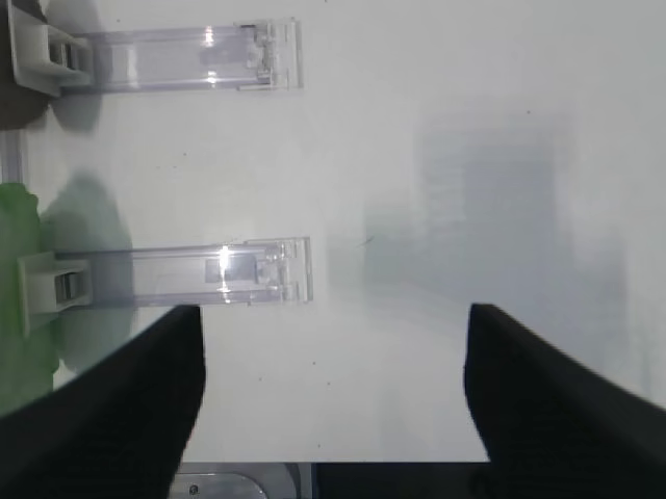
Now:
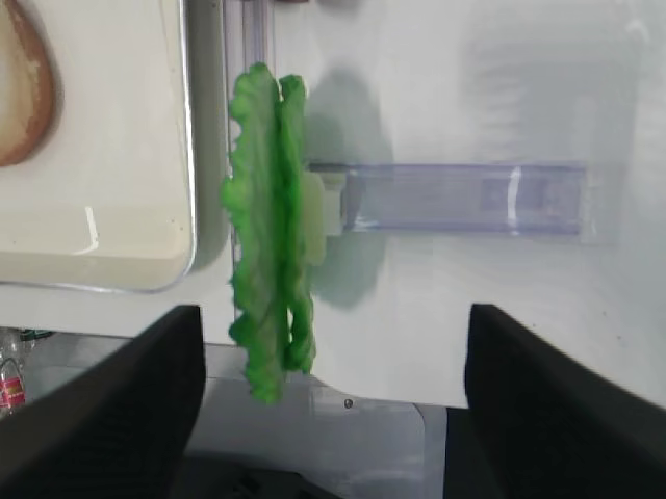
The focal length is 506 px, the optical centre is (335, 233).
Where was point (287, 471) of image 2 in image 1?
out of view
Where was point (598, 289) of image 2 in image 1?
[305, 343]
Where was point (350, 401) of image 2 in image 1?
[195, 487]
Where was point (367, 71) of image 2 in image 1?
[104, 176]
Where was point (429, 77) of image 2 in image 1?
[153, 180]
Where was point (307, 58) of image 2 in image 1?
[54, 168]
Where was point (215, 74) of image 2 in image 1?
out of view
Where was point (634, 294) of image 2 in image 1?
[332, 345]
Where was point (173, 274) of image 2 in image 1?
out of view
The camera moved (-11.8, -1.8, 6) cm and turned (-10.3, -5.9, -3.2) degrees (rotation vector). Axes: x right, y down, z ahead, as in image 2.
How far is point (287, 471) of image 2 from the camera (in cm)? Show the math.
In image 1: out of view, so can't triangulate
Estimated depth ≈ 57.0 cm
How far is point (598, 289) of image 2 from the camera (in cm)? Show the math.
In image 1: (305, 343)
Lens distortion: small
With the camera's turn undone = (305, 343) rotated by (10.3, 5.9, 3.2) degrees = (354, 250)
Disparity in x = 354 - 598 = -244 px
Pixels from centre = 354 - 335 = 19 px
Depth = (focal length × move right - pixels from centre × move ahead) / disparity = (506 × (-11.8) - 19 × 6) / (-244) = (-5970.8 - 114) / (-244) = -6084.8 / (-244) = 24.9 cm
